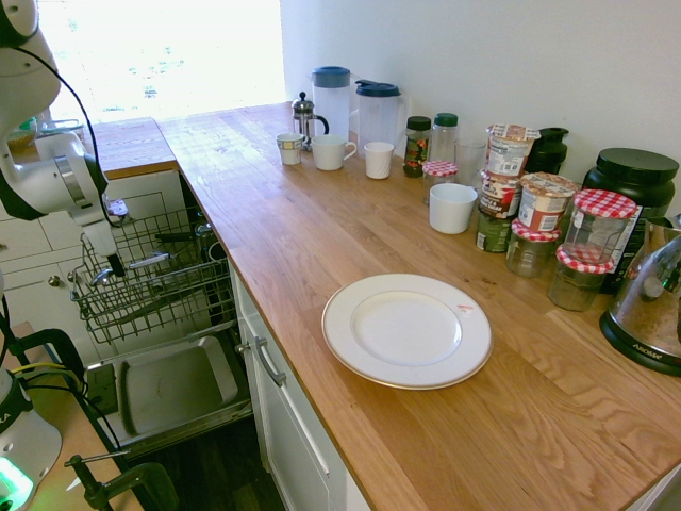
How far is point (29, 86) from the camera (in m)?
0.613
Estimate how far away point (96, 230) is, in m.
0.883
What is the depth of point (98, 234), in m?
0.883
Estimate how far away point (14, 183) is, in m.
0.729
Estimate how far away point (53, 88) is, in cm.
64.3
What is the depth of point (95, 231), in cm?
88.2
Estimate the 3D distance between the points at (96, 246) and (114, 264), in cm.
12.5
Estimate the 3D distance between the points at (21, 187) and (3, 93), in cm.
19.5
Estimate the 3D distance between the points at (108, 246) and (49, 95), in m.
0.348
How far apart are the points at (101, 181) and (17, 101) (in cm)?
21.6
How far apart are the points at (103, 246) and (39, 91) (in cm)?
35.7
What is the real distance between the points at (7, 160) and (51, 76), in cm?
17.7
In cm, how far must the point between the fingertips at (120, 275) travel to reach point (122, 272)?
1.9
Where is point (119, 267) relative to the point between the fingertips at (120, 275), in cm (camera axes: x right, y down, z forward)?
1.0, -1.9, -2.3
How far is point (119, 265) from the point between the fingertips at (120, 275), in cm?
3.8
